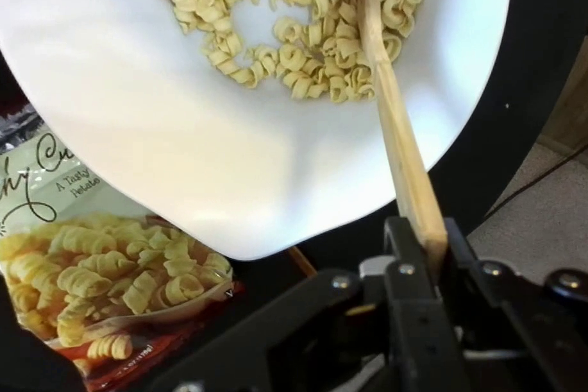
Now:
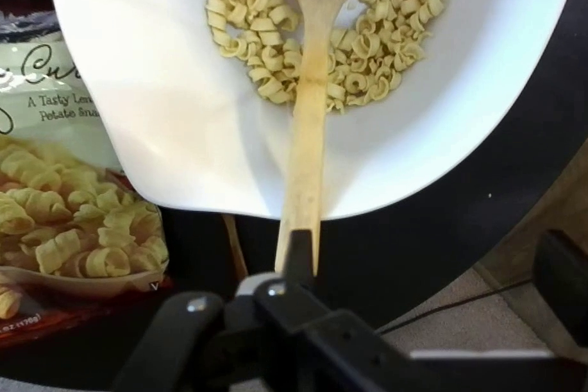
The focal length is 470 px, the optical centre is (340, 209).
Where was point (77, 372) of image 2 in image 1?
hidden
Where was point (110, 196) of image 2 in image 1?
[159, 236]
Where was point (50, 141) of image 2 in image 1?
[91, 211]
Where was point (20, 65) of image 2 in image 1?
[35, 160]
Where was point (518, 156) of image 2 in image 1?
[524, 56]
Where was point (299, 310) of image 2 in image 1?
on the gripper
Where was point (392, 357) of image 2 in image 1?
on the gripper
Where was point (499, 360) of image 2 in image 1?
on the gripper
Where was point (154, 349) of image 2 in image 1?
on the gripper
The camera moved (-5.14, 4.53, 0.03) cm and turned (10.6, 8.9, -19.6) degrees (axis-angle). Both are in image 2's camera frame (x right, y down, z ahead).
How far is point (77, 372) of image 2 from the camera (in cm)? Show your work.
Match in image 1: hidden, so can't triangulate
Depth ≈ 51.3 cm
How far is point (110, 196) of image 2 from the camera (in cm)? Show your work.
Match in image 1: (159, 236)
Lens distortion: small
Corrected for the turn = (159, 236) rotated by (-10.6, -8.9, 19.6) degrees = (53, 247)
Parallax in x = 53 - 110 = -57 px
Pixels from centre = 53 - 340 = -287 px
Depth = (focal length × move right - pixels from centre × move ahead) / parallax = (470 × (-5.14) - (-287) × 0.03) / (-57) = (-2415.8 - (-8.61)) / (-57) = -2407.19 / (-57) = 42.2 cm
